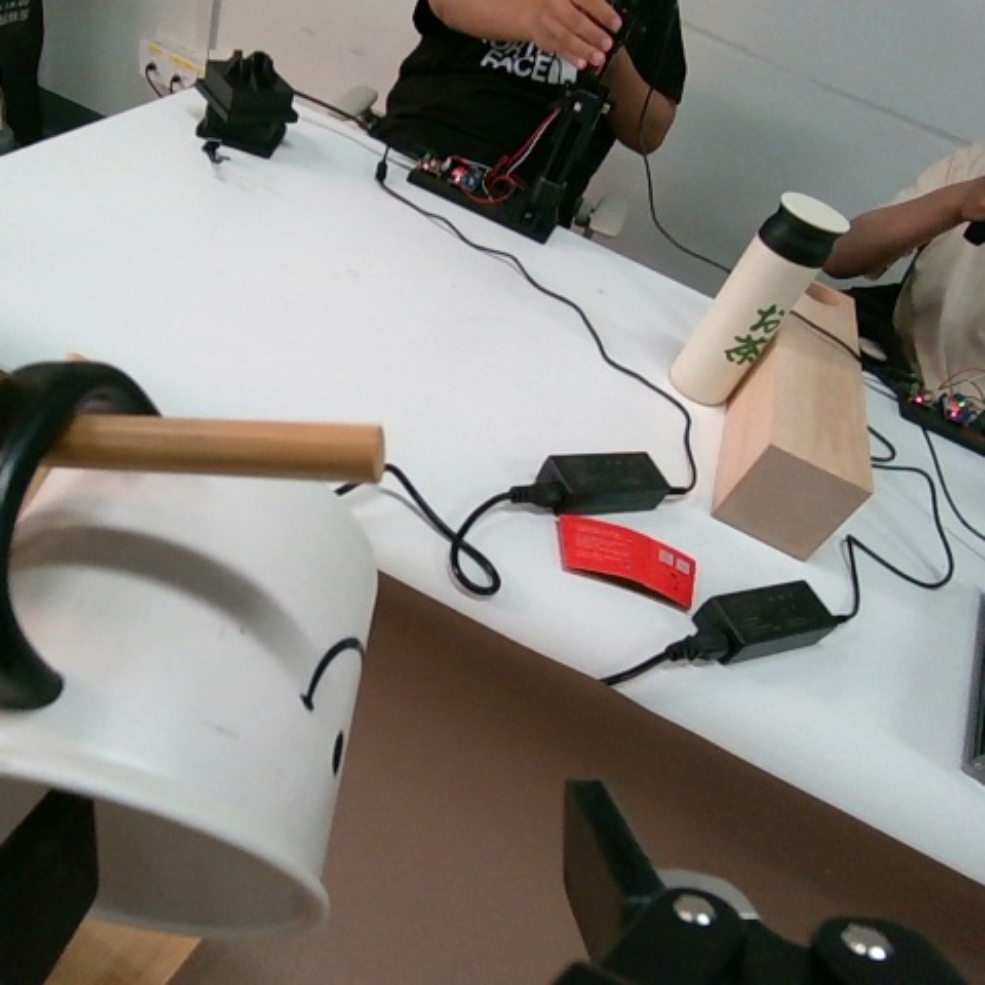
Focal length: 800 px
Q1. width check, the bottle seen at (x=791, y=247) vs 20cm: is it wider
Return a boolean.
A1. False

